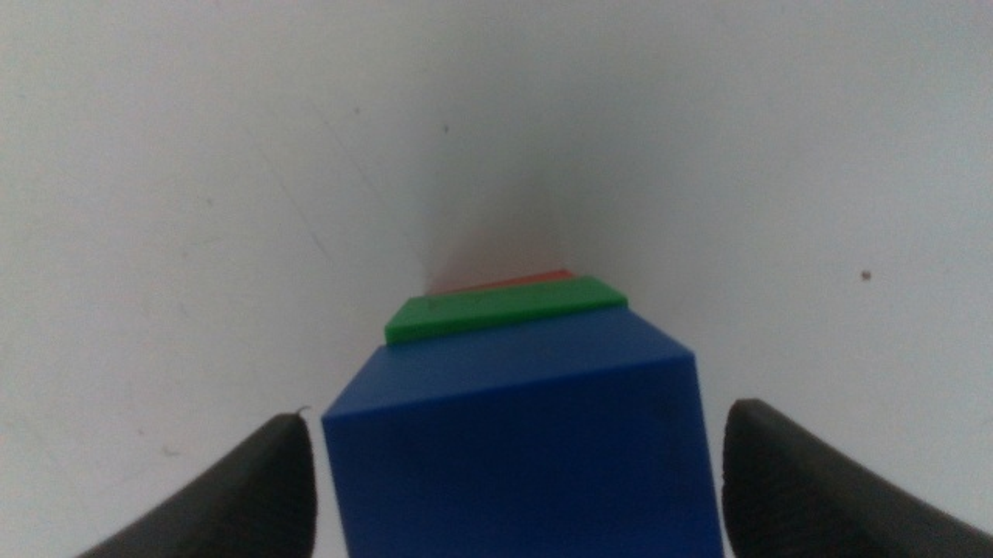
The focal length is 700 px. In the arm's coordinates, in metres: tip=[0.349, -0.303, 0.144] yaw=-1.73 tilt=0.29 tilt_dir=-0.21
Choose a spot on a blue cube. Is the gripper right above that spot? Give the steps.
Blue cube: at (520, 450)
Where the gripper would land: (526, 451)
Gap right in the image ≈ -0.001 m
Gap up in the image ≈ 0.001 m
Image right, in the arm's axes = (cos(yaw), sin(yaw)) = (cos(-1.73), sin(-1.73)) = (-0.159, -0.987)
Image up, in the arm's axes = (-sin(yaw), cos(yaw)) = (0.987, -0.159)
Move = gap right × image right + gap up × image up = -0.001 × (-0.159, -0.987) + 0.001 × (0.987, -0.159) = (0.001, 0.001) m
New position = tip + move = (0.349, -0.303) + (0.001, 0.001) = (0.350, -0.302) m
Distance to move = √(0.001² + 0.001²) = 0.001 m
Lined up (within 0.02 m)? 0.001 < 0.02, so yes
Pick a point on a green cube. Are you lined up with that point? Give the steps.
Green cube: at (505, 310)
Where the gripper would land: (526, 451)
Gap right in the image ≈ -0.001 m
Gap up in the image ≈ 0.015 m
Image right, in the arm's axes = (cos(yaw), sin(yaw)) = (cos(-1.73), sin(-1.73)) = (-0.159, -0.987)
Image up, in the arm's axes = (-sin(yaw), cos(yaw)) = (0.987, -0.159)
Move = gap right × image right + gap up × image up = -0.001 × (-0.159, -0.987) + 0.015 × (0.987, -0.159) = (0.015, -0.001) m
New position = tip + move = (0.349, -0.303) + (0.015, -0.001) = (0.364, -0.304) m
Distance to move = √(0.015² + (-0.001)²) = 0.015 m
Lined up (within 0.02 m)? 0.015 < 0.02, so yes
